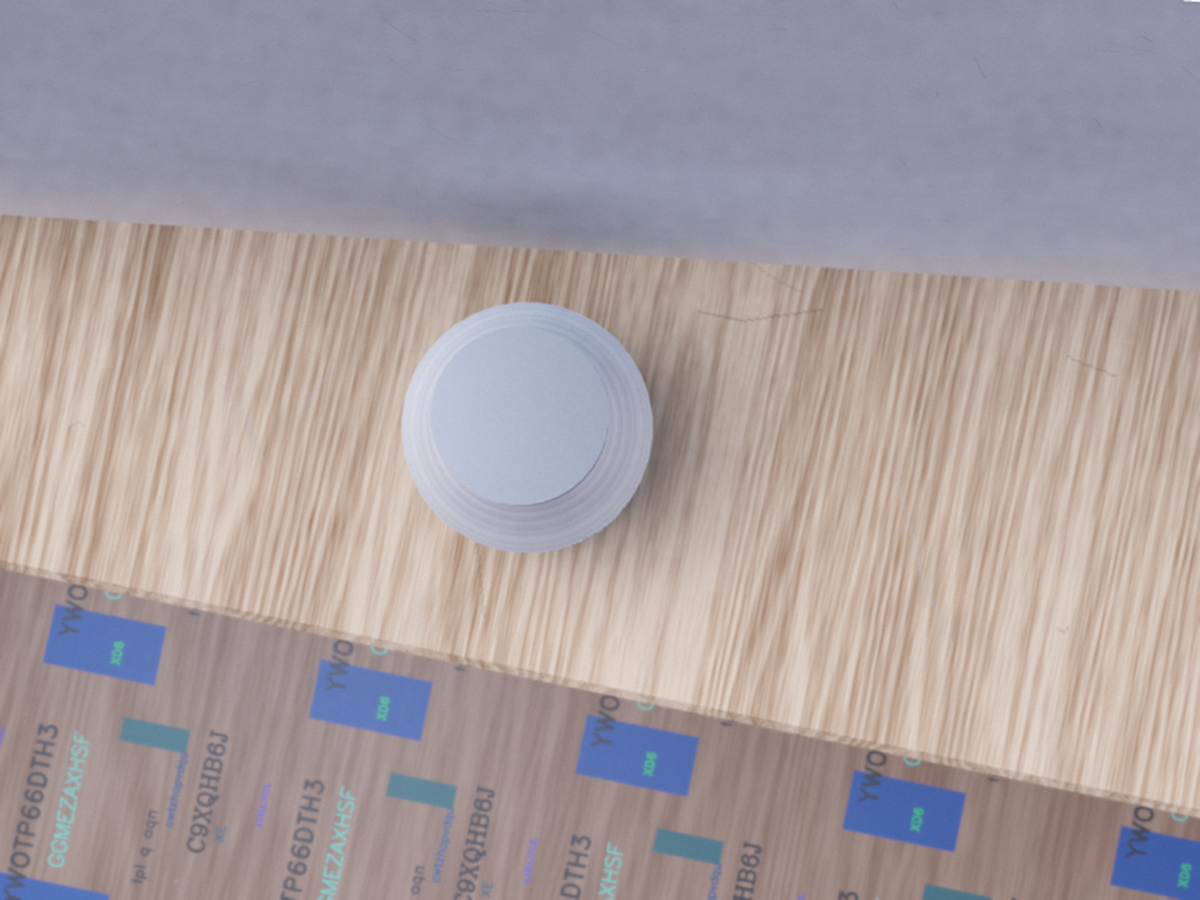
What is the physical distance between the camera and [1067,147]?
13.76 inches

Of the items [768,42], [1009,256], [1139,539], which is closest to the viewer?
[768,42]

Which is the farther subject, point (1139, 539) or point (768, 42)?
point (1139, 539)

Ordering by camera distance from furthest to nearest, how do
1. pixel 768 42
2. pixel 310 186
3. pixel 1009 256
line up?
pixel 1009 256 → pixel 310 186 → pixel 768 42

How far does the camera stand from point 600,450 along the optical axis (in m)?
0.385

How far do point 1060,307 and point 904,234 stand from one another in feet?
0.247

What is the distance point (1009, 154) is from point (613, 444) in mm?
91

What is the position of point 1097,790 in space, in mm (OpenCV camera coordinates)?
(111, 76, 513)

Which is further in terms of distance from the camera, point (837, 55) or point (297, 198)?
point (297, 198)

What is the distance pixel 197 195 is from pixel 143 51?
0.145 m

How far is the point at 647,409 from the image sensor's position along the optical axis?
42.3cm

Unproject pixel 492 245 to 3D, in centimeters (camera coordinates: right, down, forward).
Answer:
(-2.4, -4.6, 51.6)

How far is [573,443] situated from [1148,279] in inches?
6.82

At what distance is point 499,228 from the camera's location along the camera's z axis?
0.486 m

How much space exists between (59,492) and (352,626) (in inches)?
2.85

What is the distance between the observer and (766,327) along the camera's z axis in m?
0.516

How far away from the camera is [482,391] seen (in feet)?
1.266

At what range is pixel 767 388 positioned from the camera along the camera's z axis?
0.515 meters

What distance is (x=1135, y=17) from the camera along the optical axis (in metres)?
0.265

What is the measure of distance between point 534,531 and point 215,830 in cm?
108.8

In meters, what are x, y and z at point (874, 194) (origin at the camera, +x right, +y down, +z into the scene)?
(0.049, -0.045, 0.407)

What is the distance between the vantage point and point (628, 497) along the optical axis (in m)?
0.424

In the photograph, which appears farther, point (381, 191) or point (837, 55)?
point (381, 191)
